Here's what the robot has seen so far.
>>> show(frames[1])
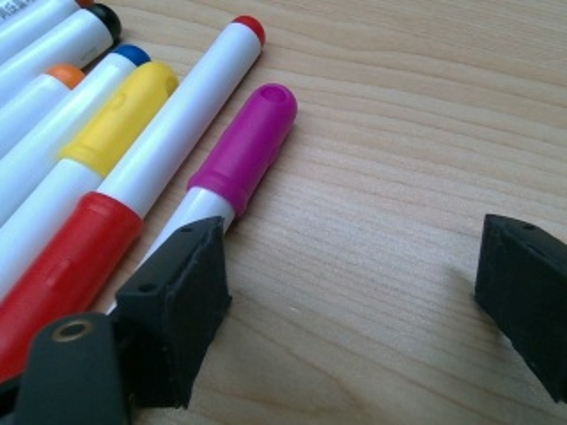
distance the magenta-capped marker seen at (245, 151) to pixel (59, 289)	0.06 m.
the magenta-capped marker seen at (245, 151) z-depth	0.11 m.
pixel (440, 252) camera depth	0.11 m.
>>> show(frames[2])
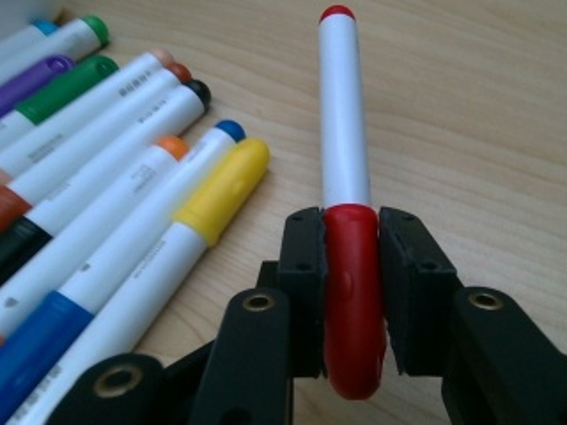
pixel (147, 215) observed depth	0.14 m.
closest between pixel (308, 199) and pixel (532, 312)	Pixel (532, 312).
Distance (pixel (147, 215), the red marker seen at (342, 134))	0.07 m.
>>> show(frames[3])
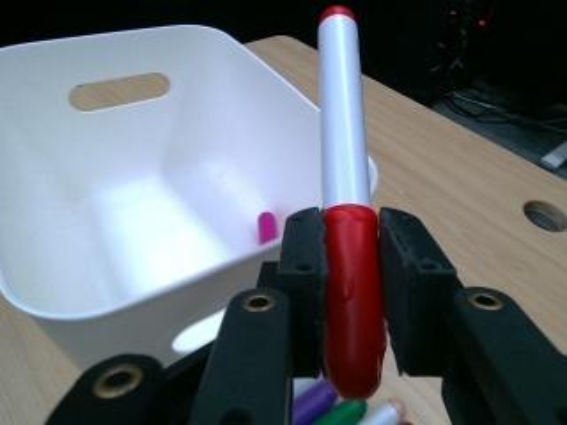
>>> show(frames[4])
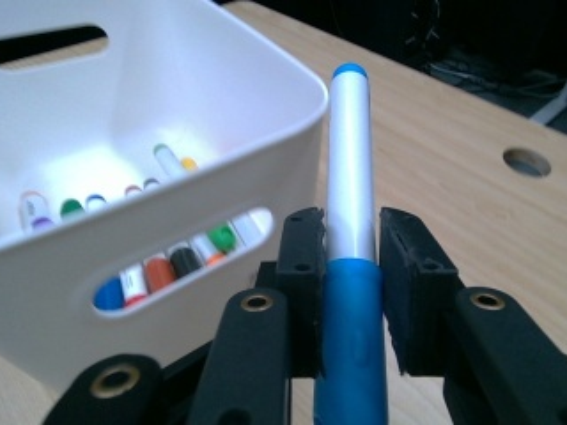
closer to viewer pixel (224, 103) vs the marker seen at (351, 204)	The marker seen at (351, 204).
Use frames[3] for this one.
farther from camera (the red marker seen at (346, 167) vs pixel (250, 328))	The red marker seen at (346, 167).
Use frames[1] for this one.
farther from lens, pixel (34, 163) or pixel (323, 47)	Pixel (323, 47).
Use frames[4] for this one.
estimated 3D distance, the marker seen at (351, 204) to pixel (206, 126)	0.28 m.
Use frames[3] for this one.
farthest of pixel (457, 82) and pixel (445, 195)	Pixel (457, 82).
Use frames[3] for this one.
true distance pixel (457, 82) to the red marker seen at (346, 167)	2.12 m.
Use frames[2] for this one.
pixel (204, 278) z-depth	0.14 m.
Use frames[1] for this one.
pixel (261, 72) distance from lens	0.15 m.
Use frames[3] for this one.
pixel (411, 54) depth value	1.60 m.
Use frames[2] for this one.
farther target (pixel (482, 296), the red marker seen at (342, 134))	The red marker seen at (342, 134).
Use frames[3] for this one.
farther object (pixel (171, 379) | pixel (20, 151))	Pixel (20, 151).
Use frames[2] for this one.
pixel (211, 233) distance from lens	0.14 m.
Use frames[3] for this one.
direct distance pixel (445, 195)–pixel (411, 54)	1.41 m.
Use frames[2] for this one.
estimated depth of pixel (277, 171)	0.17 m.
